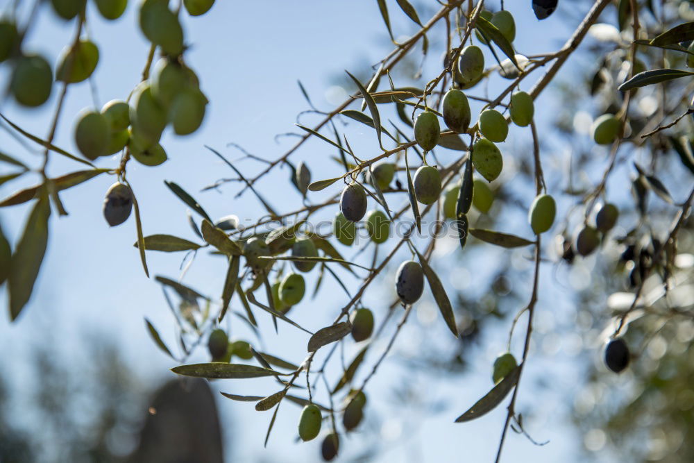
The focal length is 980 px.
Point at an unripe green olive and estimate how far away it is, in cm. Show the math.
Pixel: (147, 114)
Edges: (140, 84), (153, 144)
Span in the image = √((153 - 140)² + (144 - 84)²) = 61 px
Actual span ≈ 2.4 cm
Depth = focal length · actual span / span in the image = 980 · 2.4 / 61 = 38.6 cm
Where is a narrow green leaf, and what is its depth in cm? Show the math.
Pixel: (28, 256)
Edges: (12, 320), (45, 192)
Span in the image = √((45 - 12)² + (320 - 192)²) = 132 px
Actual span ≈ 5.0 cm
Depth = focal length · actual span / span in the image = 980 · 5.0 / 132 = 37.1 cm
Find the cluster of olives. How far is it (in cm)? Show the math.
Pixel: (227, 347)
Edges: (207, 341), (252, 355)
Span in the image = √((252 - 207)² + (355 - 341)²) = 47 px
Actual span ≈ 2.9 cm
Depth = focal length · actual span / span in the image = 980 · 2.9 / 47 = 60.5 cm
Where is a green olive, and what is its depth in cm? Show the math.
Pixel: (32, 80)
Edges: (30, 105), (33, 55)
Span in the image = √((33 - 30)² + (105 - 55)²) = 50 px
Actual span ≈ 1.8 cm
Depth = focal length · actual span / span in the image = 980 · 1.8 / 50 = 35.3 cm
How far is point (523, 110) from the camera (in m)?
0.521
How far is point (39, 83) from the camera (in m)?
0.353
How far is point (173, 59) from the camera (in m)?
0.374
